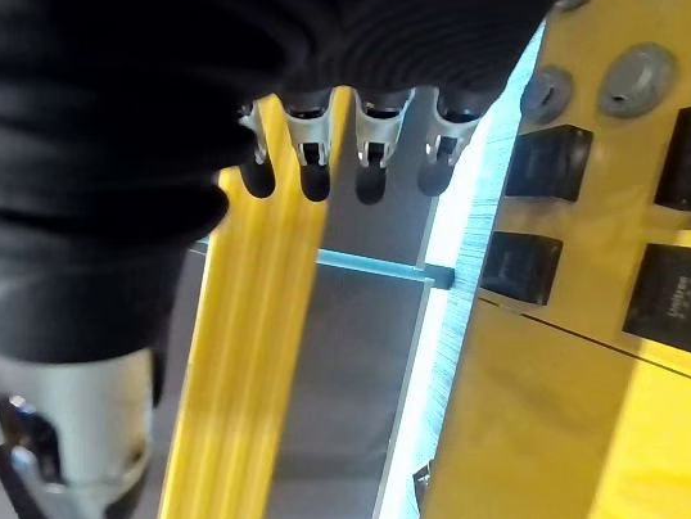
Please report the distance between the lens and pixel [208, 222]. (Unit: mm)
It's roughly 72 mm from the lens.
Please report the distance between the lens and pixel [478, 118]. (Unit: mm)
It's roughly 116 mm from the lens.
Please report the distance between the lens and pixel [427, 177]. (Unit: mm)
It's roughly 167 mm from the lens.
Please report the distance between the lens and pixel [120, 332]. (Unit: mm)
It's roughly 68 mm from the lens.
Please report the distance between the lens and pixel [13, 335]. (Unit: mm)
It's roughly 62 mm from the lens.
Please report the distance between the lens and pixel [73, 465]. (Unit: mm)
It's roughly 72 mm from the lens.
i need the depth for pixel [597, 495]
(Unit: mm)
Pixel [597, 495] sits about 497 mm away.
